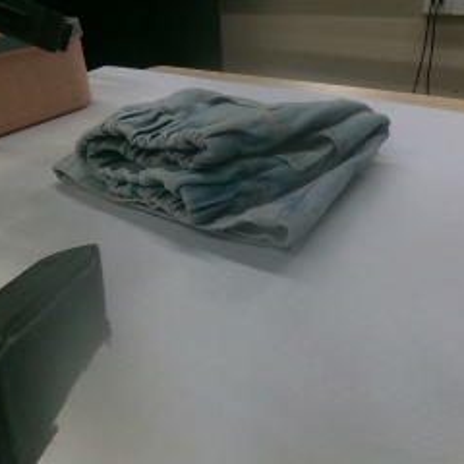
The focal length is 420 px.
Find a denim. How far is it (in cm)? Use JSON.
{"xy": [234, 165], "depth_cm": 23.9}
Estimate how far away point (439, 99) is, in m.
0.48
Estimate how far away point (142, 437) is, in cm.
14.9
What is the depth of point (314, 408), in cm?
15.4
